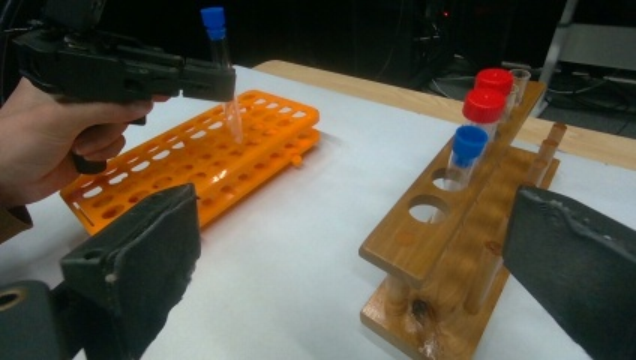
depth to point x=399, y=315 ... 209 mm
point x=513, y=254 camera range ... 83 mm
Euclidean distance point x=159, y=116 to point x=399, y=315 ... 463 mm
